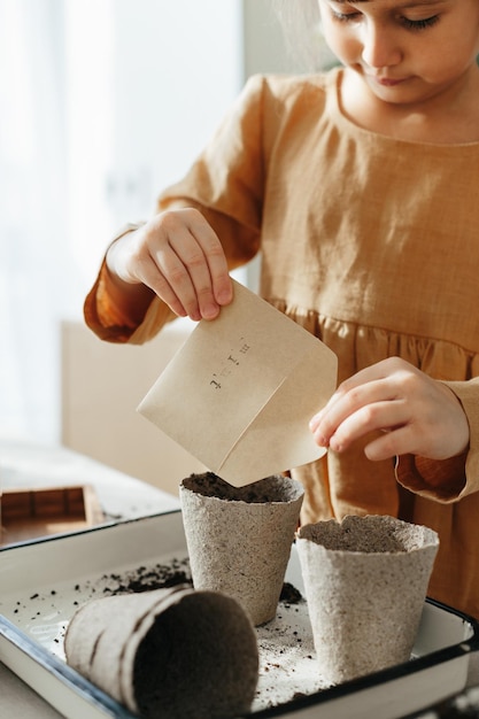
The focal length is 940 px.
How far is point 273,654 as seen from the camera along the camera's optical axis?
66cm

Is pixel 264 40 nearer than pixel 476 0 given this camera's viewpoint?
No

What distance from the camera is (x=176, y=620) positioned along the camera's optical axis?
576mm

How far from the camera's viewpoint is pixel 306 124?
1013mm

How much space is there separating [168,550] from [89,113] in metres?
2.72

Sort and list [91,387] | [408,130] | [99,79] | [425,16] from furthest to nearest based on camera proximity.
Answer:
[99,79], [91,387], [408,130], [425,16]

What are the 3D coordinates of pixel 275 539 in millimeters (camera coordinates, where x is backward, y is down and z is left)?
(-693, 133, -26)

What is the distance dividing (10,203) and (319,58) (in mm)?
2366

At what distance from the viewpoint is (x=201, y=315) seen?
2.43 feet

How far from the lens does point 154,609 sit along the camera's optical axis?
21.2 inches

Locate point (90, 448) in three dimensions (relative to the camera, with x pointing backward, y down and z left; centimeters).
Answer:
(-186, 18, 30)

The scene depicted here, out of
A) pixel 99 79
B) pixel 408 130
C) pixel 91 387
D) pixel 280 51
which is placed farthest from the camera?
pixel 99 79

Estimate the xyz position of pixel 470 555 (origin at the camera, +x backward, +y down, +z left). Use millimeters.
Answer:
(-900, 188, -221)

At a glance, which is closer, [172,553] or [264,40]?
[172,553]

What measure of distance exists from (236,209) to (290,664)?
55 centimetres

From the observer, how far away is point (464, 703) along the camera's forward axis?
470mm

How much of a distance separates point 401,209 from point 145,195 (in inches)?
99.2

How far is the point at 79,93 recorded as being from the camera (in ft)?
10.9

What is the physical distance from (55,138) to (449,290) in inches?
106

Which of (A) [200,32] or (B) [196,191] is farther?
(A) [200,32]

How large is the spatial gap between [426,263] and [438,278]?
0.02 metres

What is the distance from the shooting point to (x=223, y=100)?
2891mm

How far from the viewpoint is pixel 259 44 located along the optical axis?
267cm
